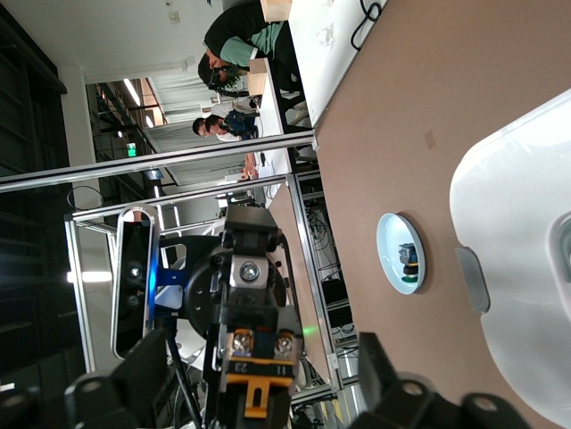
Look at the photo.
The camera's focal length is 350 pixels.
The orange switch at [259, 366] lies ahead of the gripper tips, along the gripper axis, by 0.7 inches.
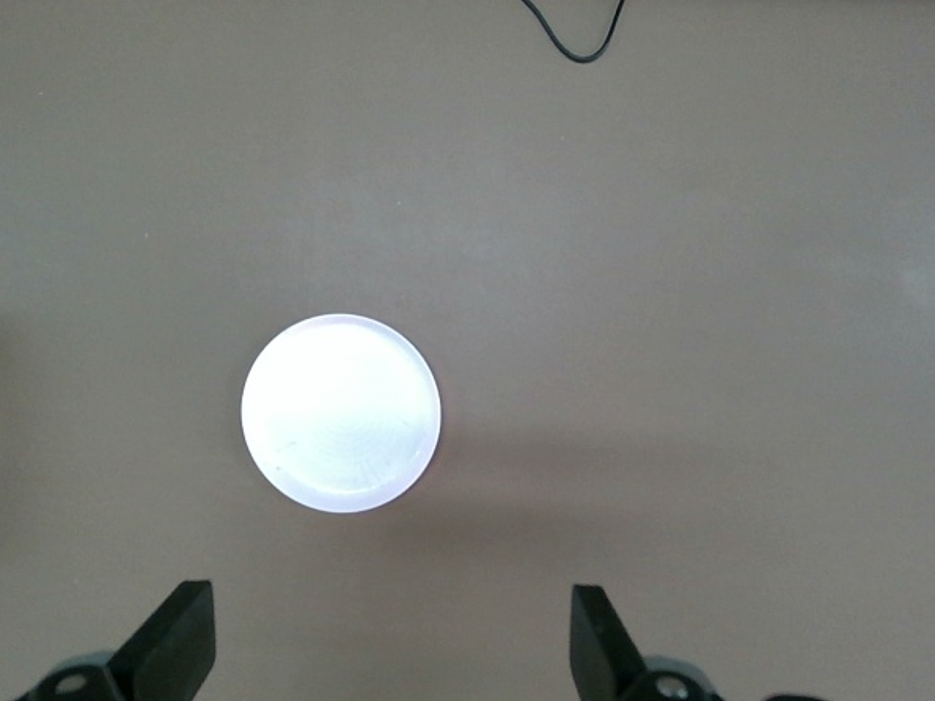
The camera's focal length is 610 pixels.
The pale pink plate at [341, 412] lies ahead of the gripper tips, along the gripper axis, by 16.0 inches.
